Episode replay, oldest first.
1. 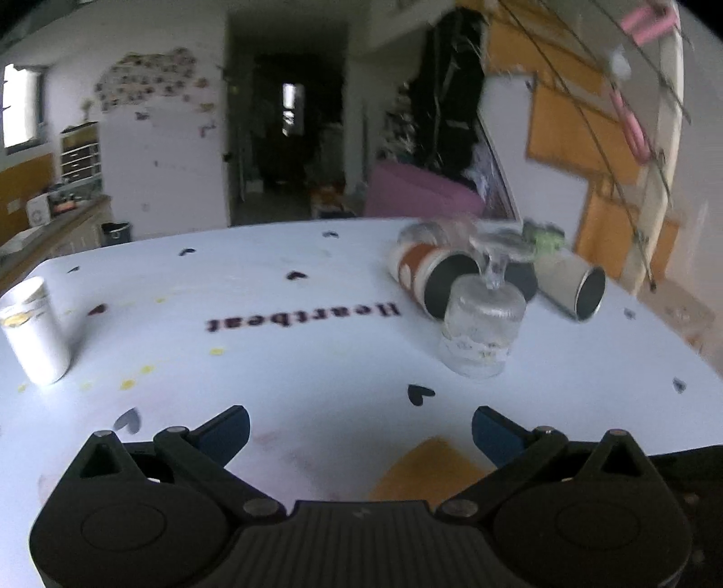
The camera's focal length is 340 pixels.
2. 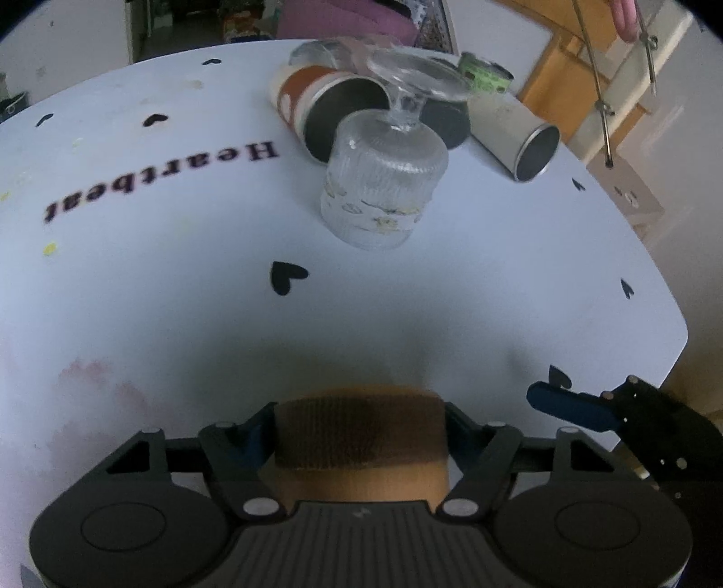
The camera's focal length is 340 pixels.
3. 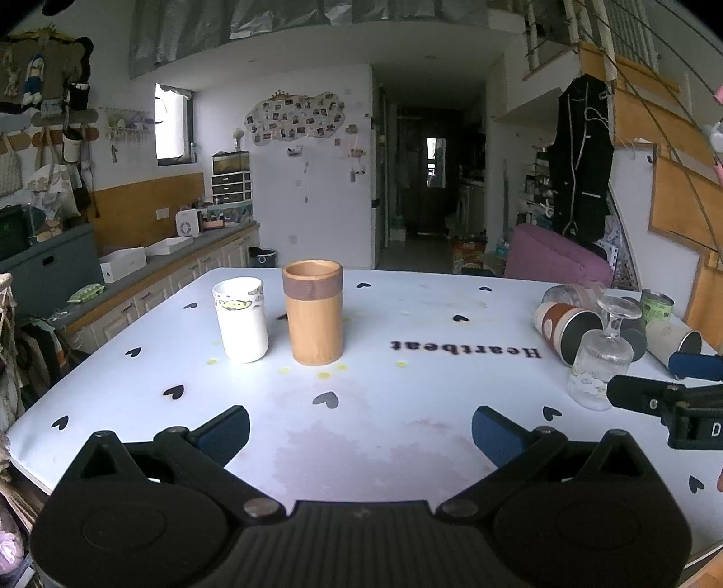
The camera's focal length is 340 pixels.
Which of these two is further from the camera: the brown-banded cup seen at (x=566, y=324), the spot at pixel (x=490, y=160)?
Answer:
The farther one is the spot at pixel (x=490, y=160).
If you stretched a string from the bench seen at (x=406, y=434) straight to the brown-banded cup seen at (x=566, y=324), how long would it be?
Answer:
Around 260 millimetres.
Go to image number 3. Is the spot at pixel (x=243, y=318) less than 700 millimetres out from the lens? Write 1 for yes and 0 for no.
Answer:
1
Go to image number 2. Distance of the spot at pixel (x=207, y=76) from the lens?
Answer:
About 299 millimetres.
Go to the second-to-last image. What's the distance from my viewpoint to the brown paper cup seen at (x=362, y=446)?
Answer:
Somewhere near 104 millimetres.
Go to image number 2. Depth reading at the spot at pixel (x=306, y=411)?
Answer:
Around 110 millimetres.
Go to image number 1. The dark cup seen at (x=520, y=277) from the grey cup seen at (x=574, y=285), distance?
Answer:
Approximately 78 millimetres.
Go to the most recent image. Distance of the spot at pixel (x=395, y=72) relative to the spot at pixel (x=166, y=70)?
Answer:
Roughly 2000 millimetres in a straight line.
